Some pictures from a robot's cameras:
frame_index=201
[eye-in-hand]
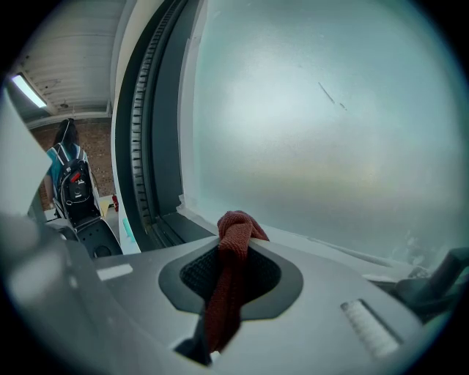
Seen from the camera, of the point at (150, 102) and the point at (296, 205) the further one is the point at (150, 102).
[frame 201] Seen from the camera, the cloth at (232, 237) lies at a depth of 84 millimetres.
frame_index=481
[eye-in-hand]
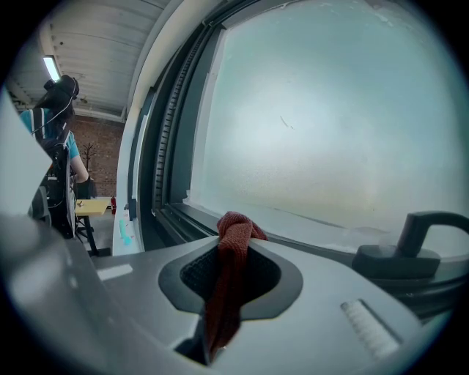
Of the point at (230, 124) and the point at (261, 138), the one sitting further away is the point at (230, 124).
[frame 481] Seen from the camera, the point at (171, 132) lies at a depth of 228 millimetres.
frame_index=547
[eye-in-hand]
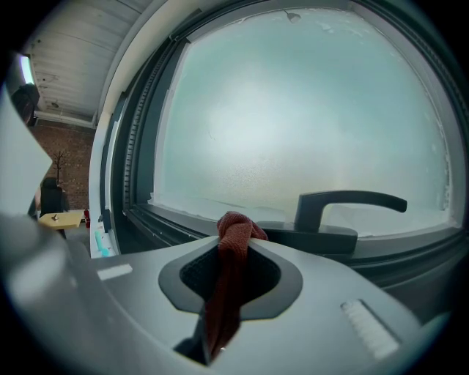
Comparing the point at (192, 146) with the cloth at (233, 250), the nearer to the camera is the cloth at (233, 250).
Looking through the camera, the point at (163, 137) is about 285 millimetres away.
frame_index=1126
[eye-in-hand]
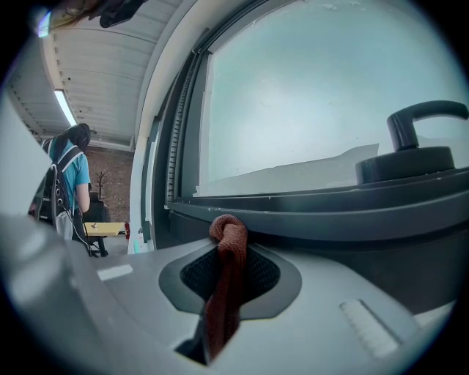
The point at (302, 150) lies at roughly 134 millimetres from the camera.
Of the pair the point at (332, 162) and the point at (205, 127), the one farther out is the point at (205, 127).
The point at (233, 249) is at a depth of 83 millimetres.
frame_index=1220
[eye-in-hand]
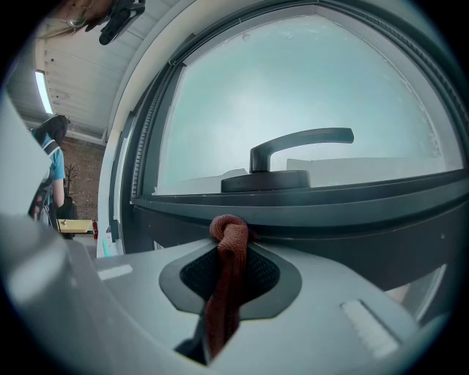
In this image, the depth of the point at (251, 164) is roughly 147 millimetres.
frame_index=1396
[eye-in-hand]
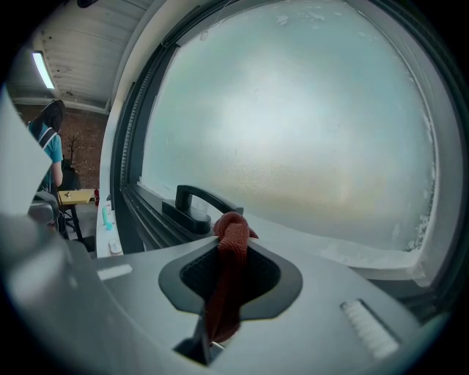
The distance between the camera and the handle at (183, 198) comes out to 165 millimetres.
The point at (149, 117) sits 364 millimetres from the camera.
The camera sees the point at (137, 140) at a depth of 349 millimetres.
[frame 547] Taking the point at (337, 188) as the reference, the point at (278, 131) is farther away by 35 millimetres.
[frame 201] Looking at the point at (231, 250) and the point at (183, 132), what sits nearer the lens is the point at (231, 250).
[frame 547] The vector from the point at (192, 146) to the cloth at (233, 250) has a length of 218 millimetres.
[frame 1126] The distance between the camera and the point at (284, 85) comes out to 150 millimetres.
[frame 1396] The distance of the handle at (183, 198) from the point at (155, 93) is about 541 millimetres.
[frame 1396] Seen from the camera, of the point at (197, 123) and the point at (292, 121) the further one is the point at (197, 123).
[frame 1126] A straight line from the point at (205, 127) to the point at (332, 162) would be 330 millimetres long.
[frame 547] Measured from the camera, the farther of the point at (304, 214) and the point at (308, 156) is the point at (308, 156).
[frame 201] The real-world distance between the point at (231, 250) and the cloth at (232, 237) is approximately 11 millimetres.
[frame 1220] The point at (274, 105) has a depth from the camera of 178 millimetres.
